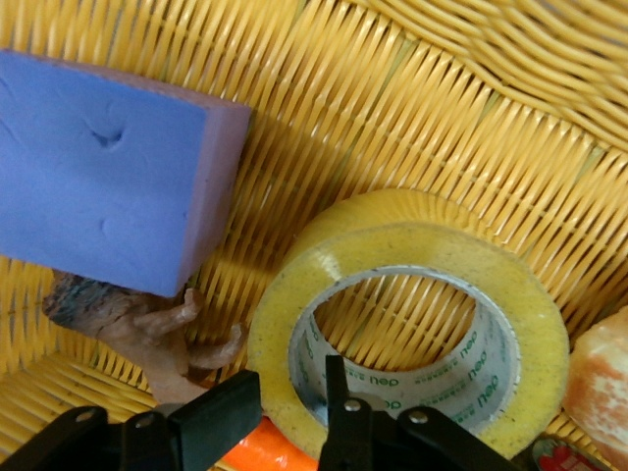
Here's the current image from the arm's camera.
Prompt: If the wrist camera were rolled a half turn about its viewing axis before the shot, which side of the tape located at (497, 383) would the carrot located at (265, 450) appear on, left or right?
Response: Right

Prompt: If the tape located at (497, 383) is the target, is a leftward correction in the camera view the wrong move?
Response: Yes

